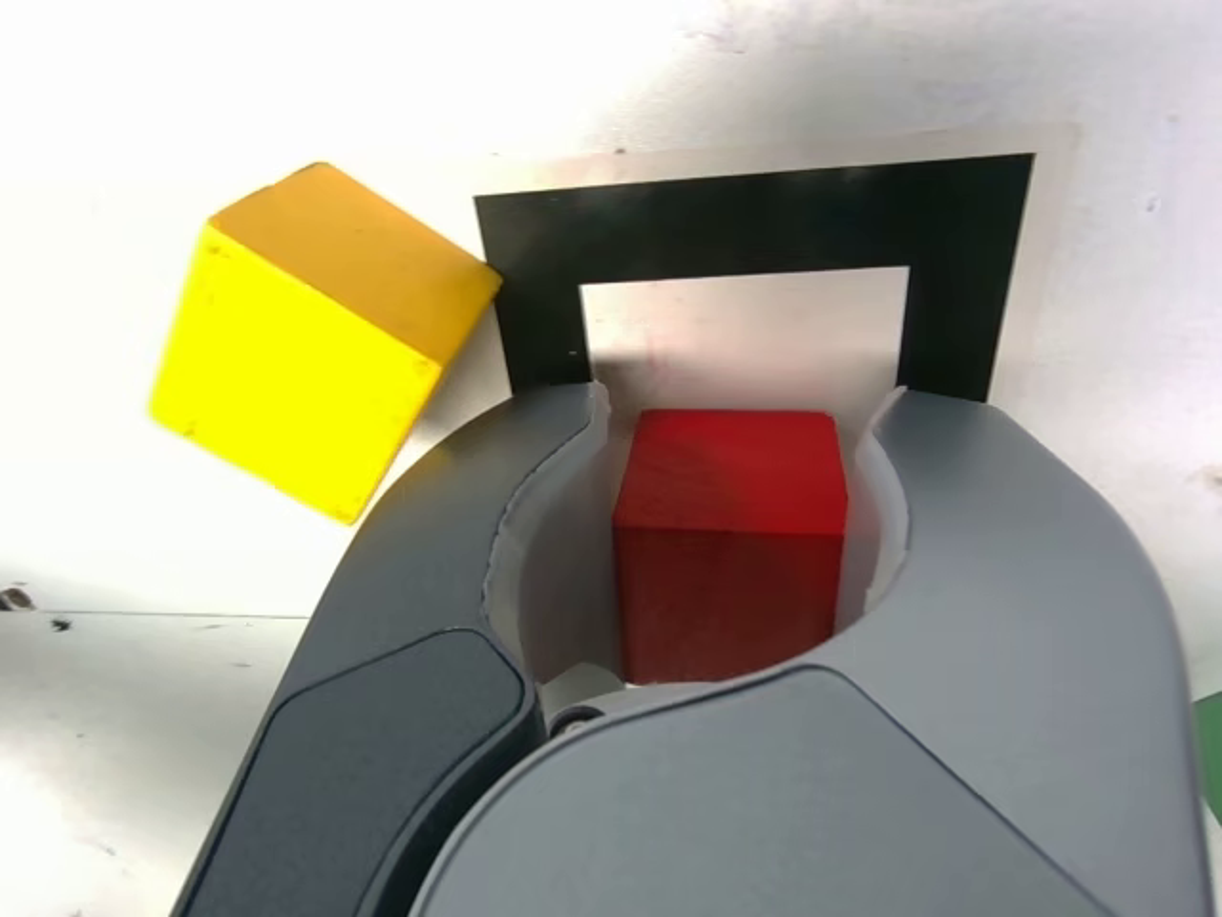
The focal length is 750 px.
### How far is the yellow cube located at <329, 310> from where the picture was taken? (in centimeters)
11.0 cm

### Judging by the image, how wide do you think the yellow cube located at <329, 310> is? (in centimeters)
3.9 cm

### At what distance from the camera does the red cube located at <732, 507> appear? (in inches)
4.9 in

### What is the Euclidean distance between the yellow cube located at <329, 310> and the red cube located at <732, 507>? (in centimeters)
7.0 cm

